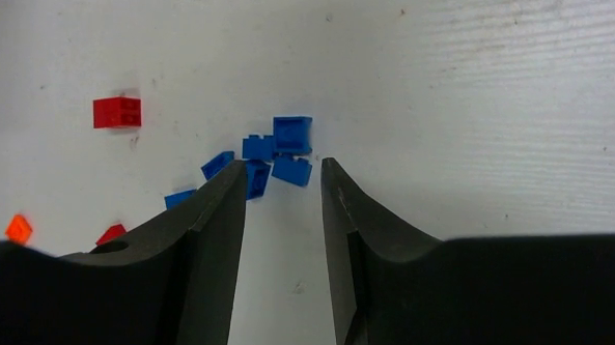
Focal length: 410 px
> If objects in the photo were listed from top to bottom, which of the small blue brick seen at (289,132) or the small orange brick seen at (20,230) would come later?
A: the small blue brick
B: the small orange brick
B
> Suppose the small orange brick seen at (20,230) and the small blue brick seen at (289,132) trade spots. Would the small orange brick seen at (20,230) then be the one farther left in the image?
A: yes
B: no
B
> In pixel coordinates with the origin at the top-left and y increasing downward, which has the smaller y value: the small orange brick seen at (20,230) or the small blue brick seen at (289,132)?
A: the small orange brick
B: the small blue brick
B
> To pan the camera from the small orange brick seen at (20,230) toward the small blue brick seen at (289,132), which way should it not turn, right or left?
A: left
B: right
A
